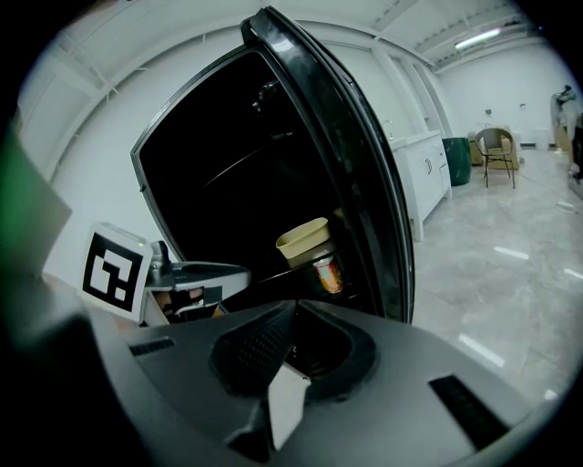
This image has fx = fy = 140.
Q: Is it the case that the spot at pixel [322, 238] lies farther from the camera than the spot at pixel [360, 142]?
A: Yes
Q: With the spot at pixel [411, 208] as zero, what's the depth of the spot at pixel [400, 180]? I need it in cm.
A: -49.5 centimeters
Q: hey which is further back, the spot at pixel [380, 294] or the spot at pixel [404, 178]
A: The spot at pixel [404, 178]
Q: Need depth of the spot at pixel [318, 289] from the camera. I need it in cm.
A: 40.2 centimeters
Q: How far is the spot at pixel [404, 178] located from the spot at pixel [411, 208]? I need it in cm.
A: 24.1 centimeters
